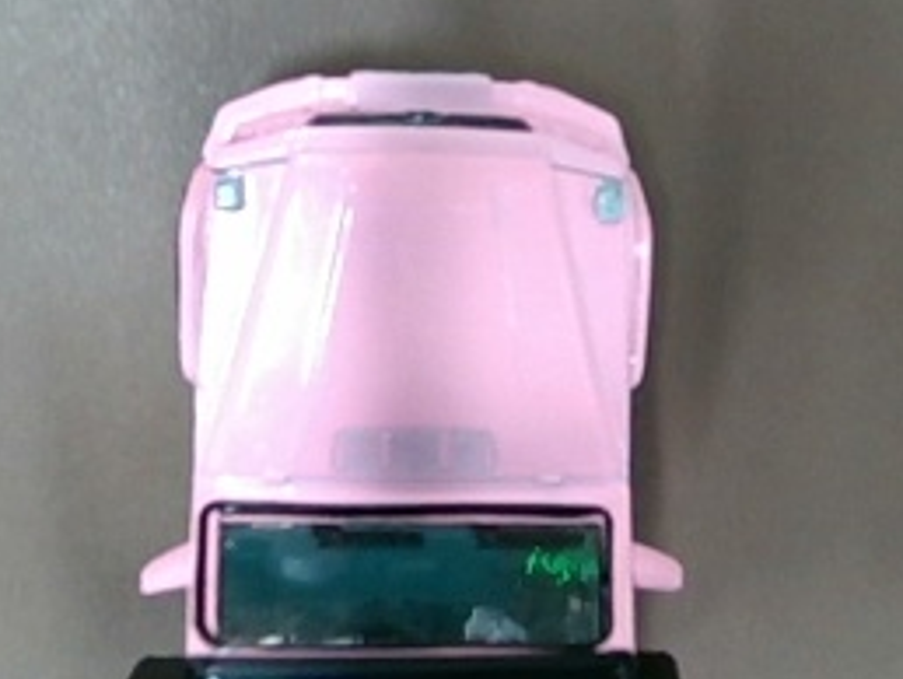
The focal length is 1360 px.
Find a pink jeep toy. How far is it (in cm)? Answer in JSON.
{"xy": [418, 250], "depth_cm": 13.7}
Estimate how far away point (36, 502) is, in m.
0.172
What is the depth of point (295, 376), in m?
0.136
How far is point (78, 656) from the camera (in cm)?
17.7
